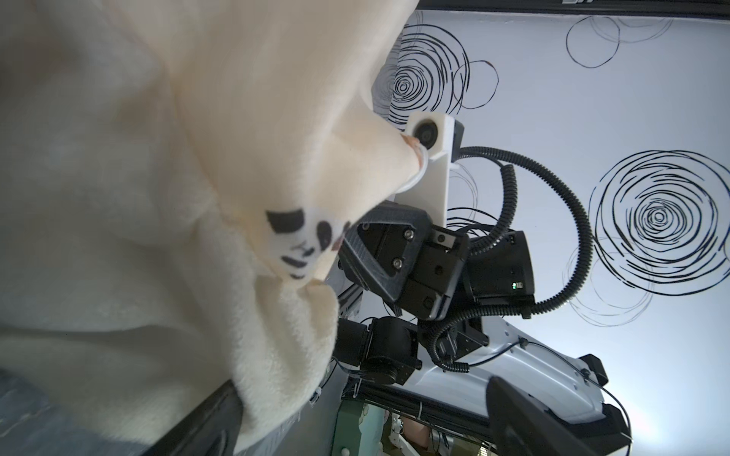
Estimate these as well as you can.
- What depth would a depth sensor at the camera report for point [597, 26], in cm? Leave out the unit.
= 59.4
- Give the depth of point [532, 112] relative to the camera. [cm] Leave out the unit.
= 62.0
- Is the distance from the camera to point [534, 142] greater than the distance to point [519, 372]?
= yes
